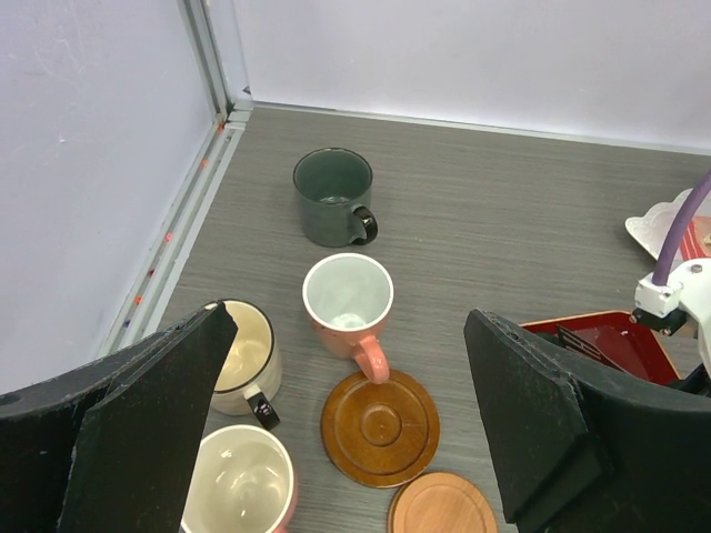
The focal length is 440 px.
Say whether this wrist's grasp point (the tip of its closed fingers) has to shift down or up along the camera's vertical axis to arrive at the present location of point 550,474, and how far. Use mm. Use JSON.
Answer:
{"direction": "down", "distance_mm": 25}

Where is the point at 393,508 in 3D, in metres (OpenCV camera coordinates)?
(0.032, 0.208, 0.376)

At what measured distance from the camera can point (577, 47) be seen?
577 millimetres

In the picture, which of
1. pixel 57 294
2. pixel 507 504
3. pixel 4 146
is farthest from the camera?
pixel 57 294

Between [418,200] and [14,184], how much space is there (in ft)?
1.42

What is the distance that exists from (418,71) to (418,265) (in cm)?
30.7

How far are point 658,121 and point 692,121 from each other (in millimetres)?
46

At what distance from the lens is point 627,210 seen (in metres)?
0.58

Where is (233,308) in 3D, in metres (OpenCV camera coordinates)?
(-0.113, 0.036, 0.401)

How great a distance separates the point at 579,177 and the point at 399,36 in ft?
1.06

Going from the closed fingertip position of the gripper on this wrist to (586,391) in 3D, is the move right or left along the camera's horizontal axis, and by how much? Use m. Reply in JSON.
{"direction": "right", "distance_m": 0.045}

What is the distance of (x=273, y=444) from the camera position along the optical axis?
325 millimetres

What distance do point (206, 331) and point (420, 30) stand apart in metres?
0.59

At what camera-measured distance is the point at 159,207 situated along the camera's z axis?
59.1 centimetres

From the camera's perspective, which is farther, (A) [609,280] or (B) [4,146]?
(A) [609,280]

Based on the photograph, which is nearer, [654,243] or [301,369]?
[301,369]

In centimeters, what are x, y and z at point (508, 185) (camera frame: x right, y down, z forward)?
(21.0, -11.5, 60.4)

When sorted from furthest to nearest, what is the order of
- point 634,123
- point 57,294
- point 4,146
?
point 634,123
point 57,294
point 4,146

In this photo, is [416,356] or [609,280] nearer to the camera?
[416,356]

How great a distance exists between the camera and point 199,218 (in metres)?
0.57

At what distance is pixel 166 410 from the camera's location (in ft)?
0.34

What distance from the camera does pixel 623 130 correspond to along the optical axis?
2.189 feet

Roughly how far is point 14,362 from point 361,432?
319 mm

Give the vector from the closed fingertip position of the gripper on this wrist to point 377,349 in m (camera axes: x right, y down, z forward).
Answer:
(0.021, 0.052, 0.232)

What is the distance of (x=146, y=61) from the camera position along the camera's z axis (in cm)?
51.8

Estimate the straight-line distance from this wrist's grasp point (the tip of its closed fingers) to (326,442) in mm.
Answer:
287

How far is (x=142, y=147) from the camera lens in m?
0.54
